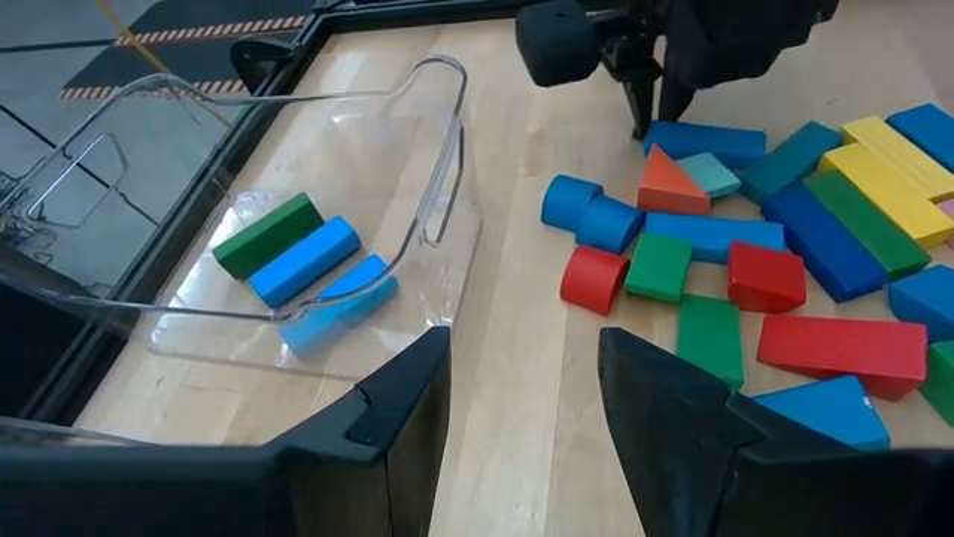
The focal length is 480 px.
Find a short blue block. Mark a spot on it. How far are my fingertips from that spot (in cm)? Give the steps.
Where the fingertips would meet: pixel (525, 358), depth ≈ 11.0 cm
Short blue block: pixel (316, 254), depth ≈ 31.9 cm
Ahead = object depth - fingertip depth = 31.9 - 11.0 = 20.9 cm
Right of the fingertips ≈ -11.9 cm
Down from the fingertips ≈ -3.2 cm
Straight-line distance = √(ahead² + right² + down²) = √(20.9² + (-11.9)² + (-3.2)²) = 24.3 cm
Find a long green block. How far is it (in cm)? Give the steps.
Location: (257, 245)
Edges: (223, 267), (314, 207)
Size in pixels = √((314 - 223)² + (267 - 207)²) = 109 px
Real size ≈ 7.3 cm
Distance from the camera = focal length · real size / size in pixels = 480 · 7.3 / 109 = 32.1 cm
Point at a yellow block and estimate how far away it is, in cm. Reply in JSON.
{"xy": [910, 209], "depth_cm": 26.1}
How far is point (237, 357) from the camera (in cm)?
30.4
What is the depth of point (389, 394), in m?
0.074
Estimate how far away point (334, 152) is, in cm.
41.4
